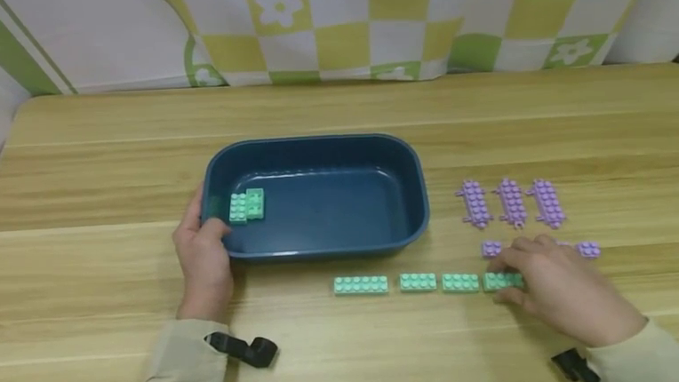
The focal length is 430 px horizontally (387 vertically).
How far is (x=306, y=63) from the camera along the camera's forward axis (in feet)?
1.963

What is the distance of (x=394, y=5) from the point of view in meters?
0.539

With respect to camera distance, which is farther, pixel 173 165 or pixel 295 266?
pixel 173 165

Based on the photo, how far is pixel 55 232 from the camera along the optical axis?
1.695 ft

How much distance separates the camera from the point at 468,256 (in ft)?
1.628

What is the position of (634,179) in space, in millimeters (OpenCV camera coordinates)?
(383, -17, 553)

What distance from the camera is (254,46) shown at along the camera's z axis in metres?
0.571

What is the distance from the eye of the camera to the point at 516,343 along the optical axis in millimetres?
444

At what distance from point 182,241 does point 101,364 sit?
0.546 feet

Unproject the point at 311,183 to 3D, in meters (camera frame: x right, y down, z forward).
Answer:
(-0.035, -0.010, 0.538)

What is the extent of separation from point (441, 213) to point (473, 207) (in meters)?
0.040

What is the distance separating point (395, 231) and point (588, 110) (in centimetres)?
36.4

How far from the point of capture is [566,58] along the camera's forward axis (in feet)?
2.116

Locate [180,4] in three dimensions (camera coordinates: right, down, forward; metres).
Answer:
(-0.188, -0.244, 0.523)

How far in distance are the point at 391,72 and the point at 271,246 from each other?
330mm

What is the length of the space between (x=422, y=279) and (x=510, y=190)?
0.174 meters

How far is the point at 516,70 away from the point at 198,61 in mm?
472

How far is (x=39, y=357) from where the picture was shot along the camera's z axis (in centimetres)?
44.4

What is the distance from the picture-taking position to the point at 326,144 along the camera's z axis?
0.517m
